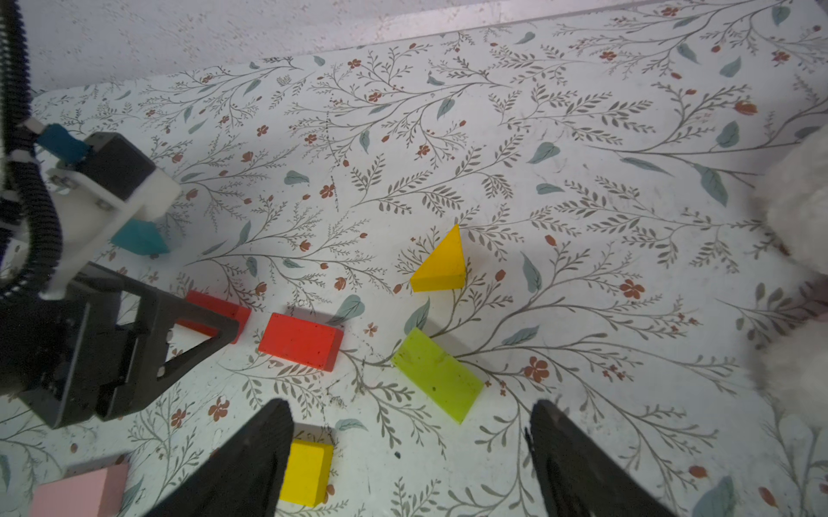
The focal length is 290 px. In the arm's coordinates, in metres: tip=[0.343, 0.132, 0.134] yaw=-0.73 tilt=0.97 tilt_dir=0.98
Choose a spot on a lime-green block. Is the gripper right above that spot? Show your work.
Lime-green block: pixel (437, 373)
Where the gripper would land: (447, 420)
Offset right in the image ~ -0.005 m
Offset up in the image ~ 0.026 m
Image right, in the arm's axes = (cos(yaw), sin(yaw)) = (cos(-0.73), sin(-0.73)) = (0.745, -0.667)
Image up, in the arm's axes = (-sin(yaw), cos(yaw)) = (0.667, 0.745)
Move = offset right * image right + offset up * image up = -0.005 * (0.745, -0.667) + 0.026 * (0.667, 0.745) = (0.014, 0.023) m
Target = tip + move = (0.343, 0.132) + (0.014, 0.023) = (0.357, 0.155) m
Length of the move = sqrt(0.014**2 + 0.023**2) = 0.027 m
Lined up (within 0.02 m)? 0.027 >= 0.02, so no
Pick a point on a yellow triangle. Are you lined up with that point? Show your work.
Yellow triangle: pixel (441, 264)
Where the gripper would land: (447, 420)
Offset right in the image ~ 0.004 m
Offset up in the image ~ 0.096 m
Image right, in the arm's axes = (cos(yaw), sin(yaw)) = (cos(-0.73), sin(-0.73)) = (0.745, -0.667)
Image up, in the arm's axes = (-sin(yaw), cos(yaw)) = (0.667, 0.745)
Move = offset right * image right + offset up * image up = 0.004 * (0.745, -0.667) + 0.096 * (0.667, 0.745) = (0.067, 0.069) m
Target = tip + move = (0.343, 0.132) + (0.067, 0.069) = (0.410, 0.201) m
Length of the move = sqrt(0.067**2 + 0.069**2) = 0.096 m
Lined up (within 0.02 m)? 0.096 >= 0.02, so no
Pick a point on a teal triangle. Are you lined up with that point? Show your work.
Teal triangle: pixel (138, 237)
Where the gripper would land: (447, 420)
Offset right in the image ~ -0.294 m
Offset up in the image ~ 0.147 m
Image right, in the arm's axes = (cos(yaw), sin(yaw)) = (cos(-0.73), sin(-0.73)) = (0.745, -0.667)
Image up, in the arm's axes = (-sin(yaw), cos(yaw)) = (0.667, 0.745)
Move = offset right * image right + offset up * image up = -0.294 * (0.745, -0.667) + 0.147 * (0.667, 0.745) = (-0.121, 0.306) m
Target = tip + move = (0.343, 0.132) + (-0.121, 0.306) = (0.222, 0.438) m
Length of the move = sqrt((-0.121)**2 + 0.306**2) = 0.329 m
Lined up (within 0.02 m)? 0.329 >= 0.02, so no
